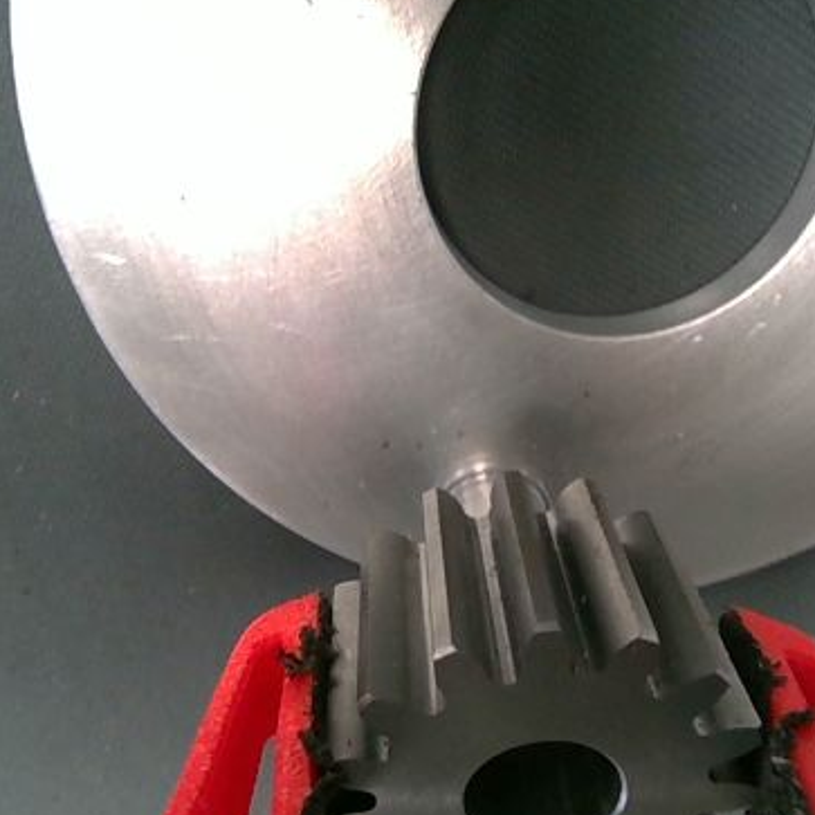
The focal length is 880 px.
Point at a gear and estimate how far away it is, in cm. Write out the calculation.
Pixel: (546, 719)
Edge pixels: (330, 705), (745, 696)
Span in pixels = sqrt((745 - 330)^2 + (705 - 696)^2) = 415 px
Real span ≈ 3.9 cm
Distance = focal length * real span / span in pixels = 880 * 3.9 / 415 = 8.3 cm
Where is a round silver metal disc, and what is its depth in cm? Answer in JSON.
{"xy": [216, 99], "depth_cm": 9.8}
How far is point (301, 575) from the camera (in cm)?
13.6
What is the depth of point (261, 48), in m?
0.10
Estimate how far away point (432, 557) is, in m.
0.08
